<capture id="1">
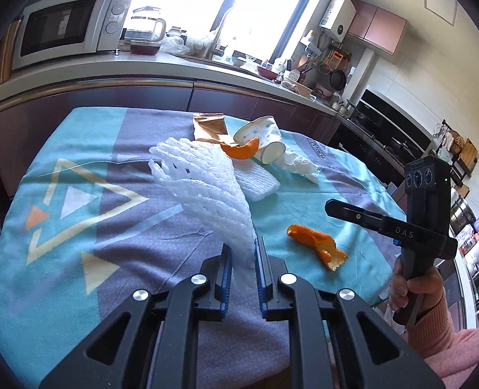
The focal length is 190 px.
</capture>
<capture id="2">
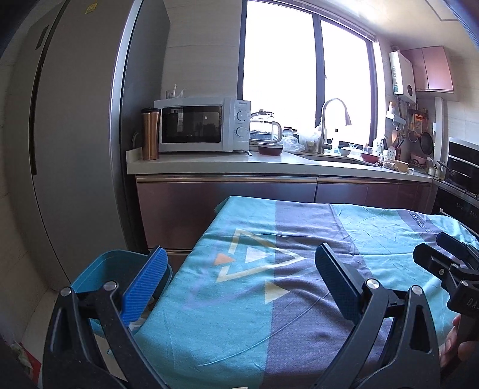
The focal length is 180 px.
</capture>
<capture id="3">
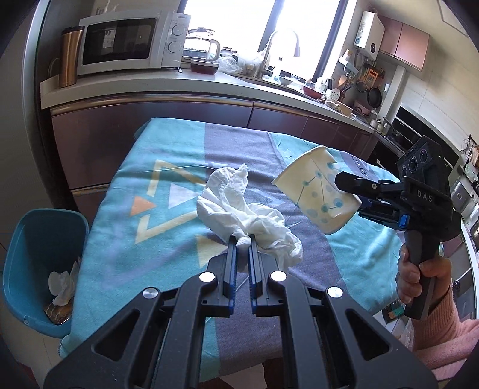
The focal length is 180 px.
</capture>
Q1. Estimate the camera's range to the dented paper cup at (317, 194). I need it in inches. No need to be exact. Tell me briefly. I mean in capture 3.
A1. About 6 inches.

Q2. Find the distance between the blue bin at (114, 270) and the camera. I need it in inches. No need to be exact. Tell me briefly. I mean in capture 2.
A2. 13 inches, roughly.

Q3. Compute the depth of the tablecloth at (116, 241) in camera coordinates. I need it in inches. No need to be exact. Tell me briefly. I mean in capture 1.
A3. Somewhere near 6 inches.

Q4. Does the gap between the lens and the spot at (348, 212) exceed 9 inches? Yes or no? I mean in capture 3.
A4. No

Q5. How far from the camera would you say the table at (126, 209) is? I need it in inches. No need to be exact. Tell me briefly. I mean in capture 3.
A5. Approximately 7 inches.

